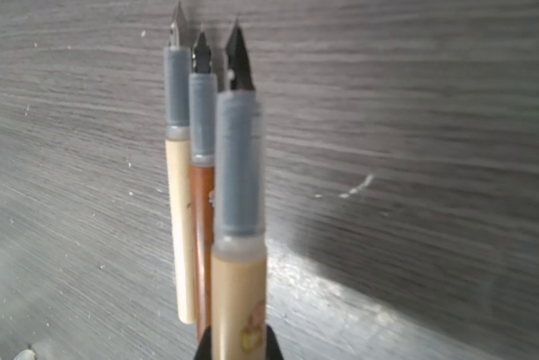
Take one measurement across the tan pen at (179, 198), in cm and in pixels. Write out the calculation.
Real size: about 12.6 cm
Edge pixels: (176, 5), (181, 321)
Size in pixels = sqrt((181 - 176)^2 + (321 - 5)^2) = 316 px
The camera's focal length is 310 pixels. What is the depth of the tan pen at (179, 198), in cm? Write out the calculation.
Depth = focal length * real size / size in pixels = 310 * 12.6 / 316 = 12.4 cm
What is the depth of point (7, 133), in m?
0.224
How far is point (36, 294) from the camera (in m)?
0.257
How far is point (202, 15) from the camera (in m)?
0.115
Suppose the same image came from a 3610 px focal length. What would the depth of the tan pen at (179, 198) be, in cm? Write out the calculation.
Depth = focal length * real size / size in pixels = 3610 * 12.6 / 316 = 143.9 cm
